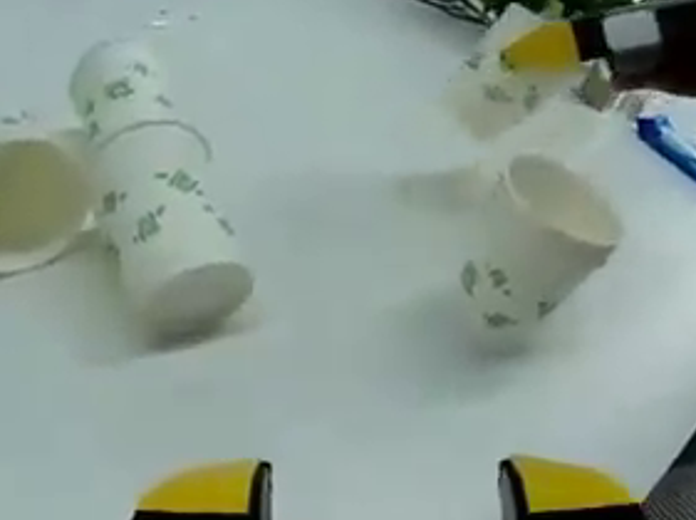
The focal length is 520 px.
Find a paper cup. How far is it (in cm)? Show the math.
Pixel: (511, 263)
Edges: (483, 203), (571, 291)
Apparent size = sqrt((571 - 483)^2 + (291 - 203)^2) = 124 px
Physical size ≈ 6.4 cm
Depth = focal length * physical size / apparent size = 520 * 6.4 / 124 = 26.8 cm
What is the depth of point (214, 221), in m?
0.22
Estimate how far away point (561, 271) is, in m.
0.25
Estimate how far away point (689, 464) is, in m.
0.29
